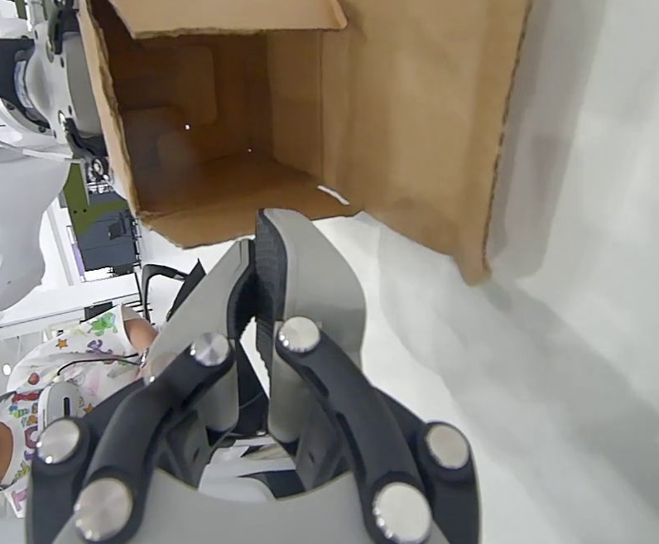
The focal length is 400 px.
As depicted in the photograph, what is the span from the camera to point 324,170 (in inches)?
6.25

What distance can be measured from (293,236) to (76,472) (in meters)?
0.07

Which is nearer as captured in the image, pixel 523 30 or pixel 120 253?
pixel 523 30

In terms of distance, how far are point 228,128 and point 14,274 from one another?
16.47 inches

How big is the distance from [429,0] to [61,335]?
3.240 ft

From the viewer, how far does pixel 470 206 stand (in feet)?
0.33

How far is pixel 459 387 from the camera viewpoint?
0.416ft

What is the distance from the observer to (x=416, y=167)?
11.4 cm

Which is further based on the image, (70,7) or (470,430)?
(70,7)

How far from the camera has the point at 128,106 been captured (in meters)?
0.16

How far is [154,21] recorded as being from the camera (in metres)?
0.09

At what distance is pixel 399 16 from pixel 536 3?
0.130 ft

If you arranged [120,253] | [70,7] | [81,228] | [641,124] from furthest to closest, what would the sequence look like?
[120,253] → [81,228] → [70,7] → [641,124]

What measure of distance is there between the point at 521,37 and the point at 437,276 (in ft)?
0.21

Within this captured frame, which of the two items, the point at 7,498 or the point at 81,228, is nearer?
the point at 7,498

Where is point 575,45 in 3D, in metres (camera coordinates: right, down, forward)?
(0.045, -0.041, 0.070)

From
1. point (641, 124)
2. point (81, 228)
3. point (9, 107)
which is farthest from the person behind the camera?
point (81, 228)

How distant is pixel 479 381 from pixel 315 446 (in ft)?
0.19

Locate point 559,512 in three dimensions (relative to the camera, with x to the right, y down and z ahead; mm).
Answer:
(57, 60, 106)

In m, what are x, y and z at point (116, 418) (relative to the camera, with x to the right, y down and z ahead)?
(-0.038, 0.026, 0.067)

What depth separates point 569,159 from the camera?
78 mm

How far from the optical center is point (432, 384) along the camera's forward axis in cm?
13.9

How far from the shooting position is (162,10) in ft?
0.30
